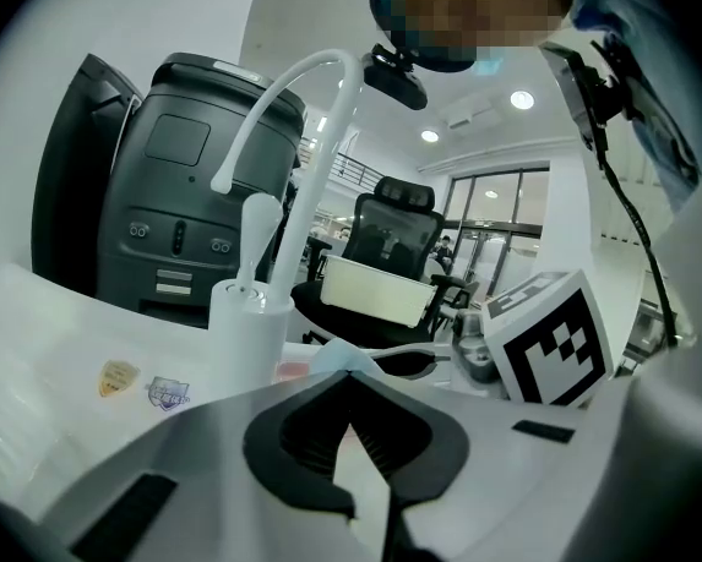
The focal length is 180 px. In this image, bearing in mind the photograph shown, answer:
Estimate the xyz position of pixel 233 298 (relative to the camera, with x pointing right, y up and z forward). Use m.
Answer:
(-0.069, -0.010, 0.097)

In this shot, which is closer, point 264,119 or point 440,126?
point 264,119

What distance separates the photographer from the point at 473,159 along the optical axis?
418.4 cm

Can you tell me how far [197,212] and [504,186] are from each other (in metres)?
6.251

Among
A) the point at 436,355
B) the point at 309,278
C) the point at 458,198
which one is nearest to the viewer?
the point at 436,355

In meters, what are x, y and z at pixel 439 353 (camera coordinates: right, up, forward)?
(0.073, -0.059, 0.138)

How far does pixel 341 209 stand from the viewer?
545.6 centimetres

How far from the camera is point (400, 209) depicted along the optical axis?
98.2cm

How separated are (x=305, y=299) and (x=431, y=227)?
0.764 m

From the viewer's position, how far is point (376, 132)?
4.788 m

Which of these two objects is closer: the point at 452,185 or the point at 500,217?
the point at 500,217

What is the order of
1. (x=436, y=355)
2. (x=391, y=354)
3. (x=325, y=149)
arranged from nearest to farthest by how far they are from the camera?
(x=325, y=149)
(x=436, y=355)
(x=391, y=354)

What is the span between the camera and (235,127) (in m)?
0.351

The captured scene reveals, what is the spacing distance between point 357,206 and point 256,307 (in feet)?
3.361

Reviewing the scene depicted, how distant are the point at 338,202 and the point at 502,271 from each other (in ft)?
15.992

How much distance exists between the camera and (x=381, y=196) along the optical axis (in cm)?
99.7

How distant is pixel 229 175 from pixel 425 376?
0.313 meters

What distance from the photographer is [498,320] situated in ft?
0.256

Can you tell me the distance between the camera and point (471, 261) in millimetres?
4631

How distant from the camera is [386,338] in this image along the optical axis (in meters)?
0.505

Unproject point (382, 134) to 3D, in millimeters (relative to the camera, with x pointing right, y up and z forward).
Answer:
(1001, 4539, 4790)

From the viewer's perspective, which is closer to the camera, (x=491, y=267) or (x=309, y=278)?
(x=309, y=278)

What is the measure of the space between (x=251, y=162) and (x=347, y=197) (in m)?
5.481
